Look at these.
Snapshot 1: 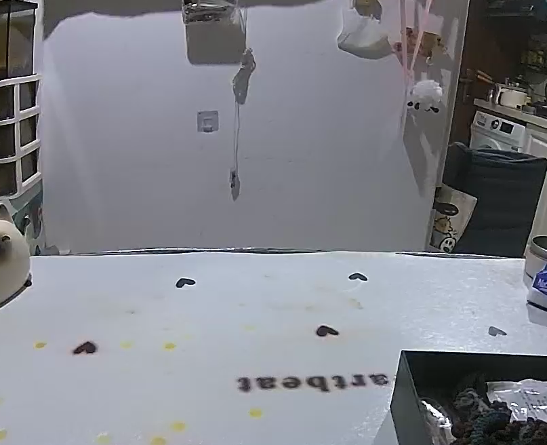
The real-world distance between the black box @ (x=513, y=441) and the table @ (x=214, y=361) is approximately 32.8cm.
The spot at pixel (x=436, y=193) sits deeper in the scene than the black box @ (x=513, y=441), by 118.1cm.
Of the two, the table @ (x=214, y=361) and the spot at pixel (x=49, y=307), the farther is the spot at pixel (x=49, y=307).
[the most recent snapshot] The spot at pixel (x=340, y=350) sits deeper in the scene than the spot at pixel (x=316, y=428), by 12.8cm.
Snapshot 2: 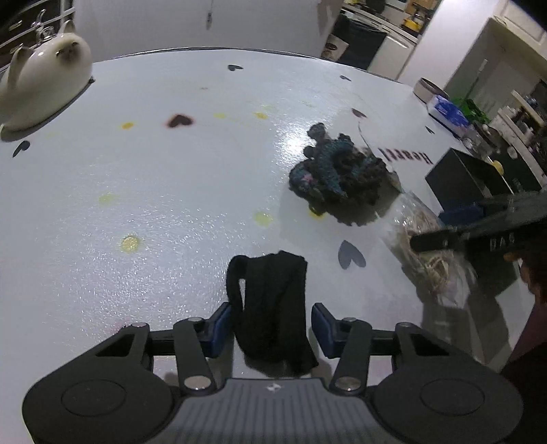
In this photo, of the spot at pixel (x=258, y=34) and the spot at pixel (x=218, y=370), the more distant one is the spot at pixel (x=258, y=34).
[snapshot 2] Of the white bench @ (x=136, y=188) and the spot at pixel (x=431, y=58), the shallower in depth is the white bench @ (x=136, y=188).
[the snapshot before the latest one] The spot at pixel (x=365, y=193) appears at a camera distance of 143.5cm.
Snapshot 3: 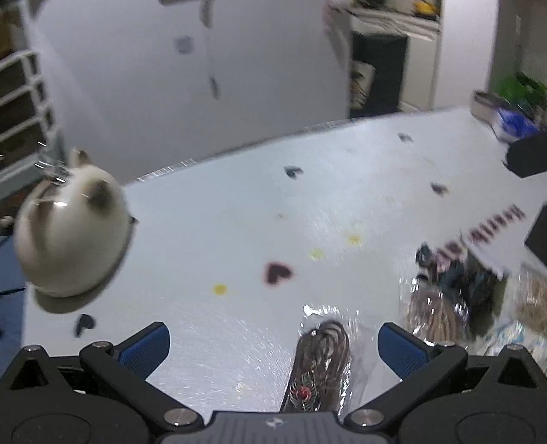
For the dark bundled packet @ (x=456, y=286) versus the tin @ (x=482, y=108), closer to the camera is the dark bundled packet.
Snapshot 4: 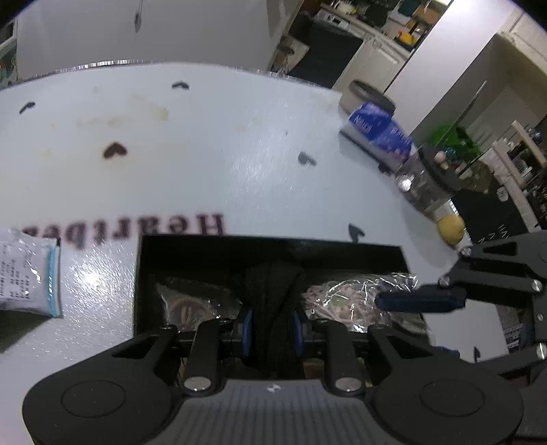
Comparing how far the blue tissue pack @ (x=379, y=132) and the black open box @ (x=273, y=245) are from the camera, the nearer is the black open box.
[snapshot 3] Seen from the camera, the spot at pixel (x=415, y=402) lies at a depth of 6.0cm.
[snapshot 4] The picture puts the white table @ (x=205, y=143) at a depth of 26.6cm.
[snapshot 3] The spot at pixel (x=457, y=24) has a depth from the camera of 147.1cm.
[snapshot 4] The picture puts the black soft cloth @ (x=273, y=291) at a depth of 13.8cm.
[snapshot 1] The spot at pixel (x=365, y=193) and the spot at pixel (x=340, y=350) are 92.1cm apart.
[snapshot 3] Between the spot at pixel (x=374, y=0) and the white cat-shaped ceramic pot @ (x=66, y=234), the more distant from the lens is the spot at pixel (x=374, y=0).
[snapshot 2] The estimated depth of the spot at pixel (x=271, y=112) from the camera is 29.8cm.
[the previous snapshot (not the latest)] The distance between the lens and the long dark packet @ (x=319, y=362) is 23.4cm.
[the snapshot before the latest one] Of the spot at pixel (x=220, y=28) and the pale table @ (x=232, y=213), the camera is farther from the spot at pixel (x=220, y=28).
